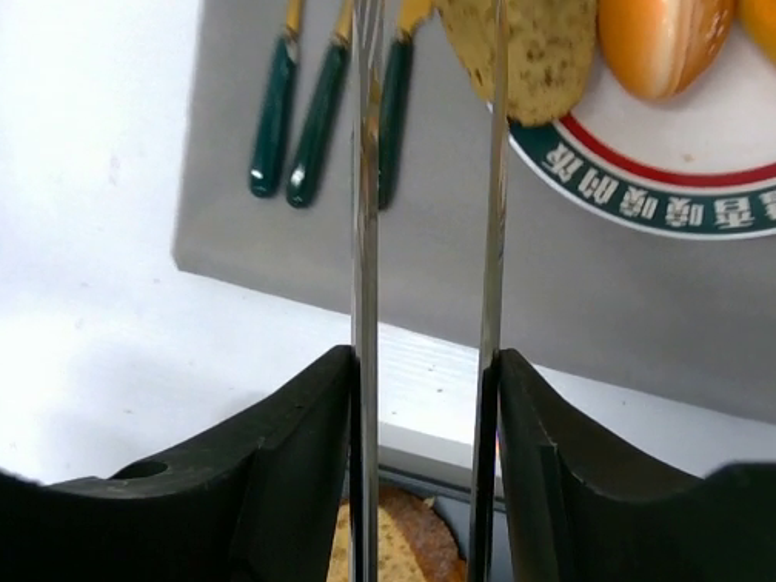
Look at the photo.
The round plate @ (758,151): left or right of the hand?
That's right.
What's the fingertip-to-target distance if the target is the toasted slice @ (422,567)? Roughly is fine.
About 7 inches.
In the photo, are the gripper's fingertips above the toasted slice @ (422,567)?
Yes.
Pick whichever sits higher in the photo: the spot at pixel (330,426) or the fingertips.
In the photo, the fingertips appear higher than the spot at pixel (330,426).
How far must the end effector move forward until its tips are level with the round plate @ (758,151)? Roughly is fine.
5 inches along the approach axis.
